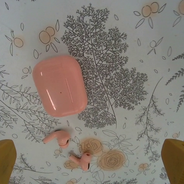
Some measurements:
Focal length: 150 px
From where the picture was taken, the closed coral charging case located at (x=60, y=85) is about 13.6 centimetres away.
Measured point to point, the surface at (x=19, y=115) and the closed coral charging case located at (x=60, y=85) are 6.7 centimetres apart.
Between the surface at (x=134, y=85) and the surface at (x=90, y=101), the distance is 5.2 centimetres.
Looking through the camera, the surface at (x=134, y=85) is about 16.9 centimetres away.
